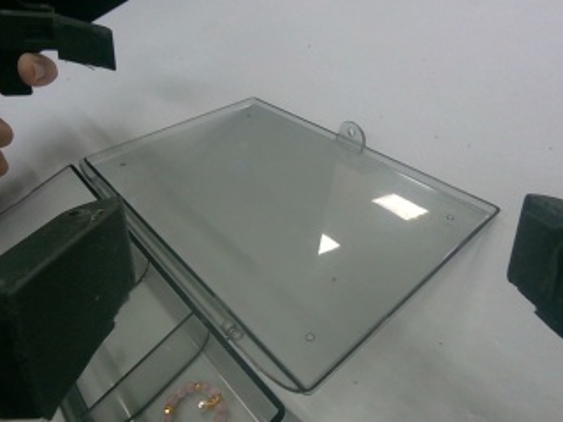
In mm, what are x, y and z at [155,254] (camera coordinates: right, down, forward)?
(-51, 17, 156)

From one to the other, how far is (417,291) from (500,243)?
4.3cm

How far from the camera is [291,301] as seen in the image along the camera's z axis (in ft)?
0.57

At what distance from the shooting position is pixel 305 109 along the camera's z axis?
26.0 centimetres

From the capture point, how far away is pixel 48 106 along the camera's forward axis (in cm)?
36.6

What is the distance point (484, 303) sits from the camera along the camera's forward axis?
151mm

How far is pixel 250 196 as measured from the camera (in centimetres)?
22.3

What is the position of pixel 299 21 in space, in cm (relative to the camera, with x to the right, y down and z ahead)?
(1.7, -17.0, 34.2)

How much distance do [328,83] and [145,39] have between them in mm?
240

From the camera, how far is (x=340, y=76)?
274 mm

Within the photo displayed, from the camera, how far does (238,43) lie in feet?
1.14

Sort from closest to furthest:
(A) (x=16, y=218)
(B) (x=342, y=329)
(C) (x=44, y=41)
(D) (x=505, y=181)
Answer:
(B) (x=342, y=329) < (D) (x=505, y=181) < (C) (x=44, y=41) < (A) (x=16, y=218)

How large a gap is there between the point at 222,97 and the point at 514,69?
0.659ft

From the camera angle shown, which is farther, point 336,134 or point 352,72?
point 352,72

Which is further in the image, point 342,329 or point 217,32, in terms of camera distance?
point 217,32

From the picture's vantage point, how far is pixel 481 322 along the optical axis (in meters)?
0.15

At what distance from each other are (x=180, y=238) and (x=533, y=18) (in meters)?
0.28
